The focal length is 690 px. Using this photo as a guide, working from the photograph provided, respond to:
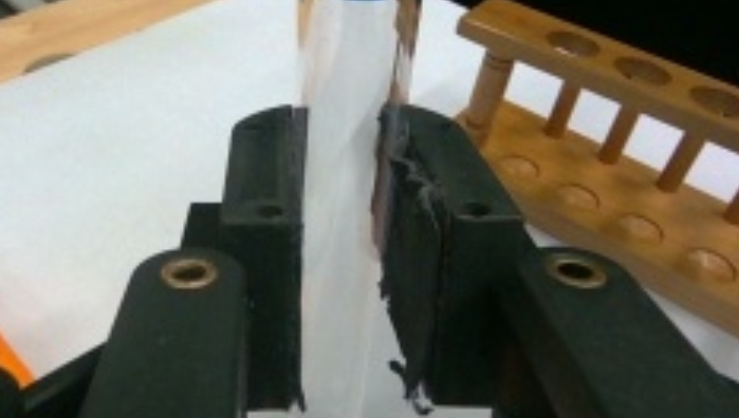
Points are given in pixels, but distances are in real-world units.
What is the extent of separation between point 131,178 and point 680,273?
247 millimetres

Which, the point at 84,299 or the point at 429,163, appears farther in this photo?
the point at 84,299

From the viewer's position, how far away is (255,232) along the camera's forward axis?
0.249 feet

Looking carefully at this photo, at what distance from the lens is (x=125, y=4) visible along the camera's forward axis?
47.4cm

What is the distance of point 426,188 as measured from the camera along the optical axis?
8.0 cm

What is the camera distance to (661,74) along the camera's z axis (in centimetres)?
29.6

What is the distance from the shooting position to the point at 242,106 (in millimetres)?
375

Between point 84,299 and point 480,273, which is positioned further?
point 84,299

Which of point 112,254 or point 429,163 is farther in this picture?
point 112,254

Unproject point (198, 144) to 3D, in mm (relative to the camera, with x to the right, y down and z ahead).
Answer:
(-88, -33, 344)

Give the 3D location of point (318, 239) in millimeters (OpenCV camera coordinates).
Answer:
(-6, 3, 83)

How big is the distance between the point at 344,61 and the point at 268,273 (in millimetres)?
27

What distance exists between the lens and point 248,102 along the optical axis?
377 millimetres

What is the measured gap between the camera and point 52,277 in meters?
0.269

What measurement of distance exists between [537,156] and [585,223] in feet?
0.151

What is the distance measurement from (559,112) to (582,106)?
0.225 feet

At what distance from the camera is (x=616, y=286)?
0.075 metres

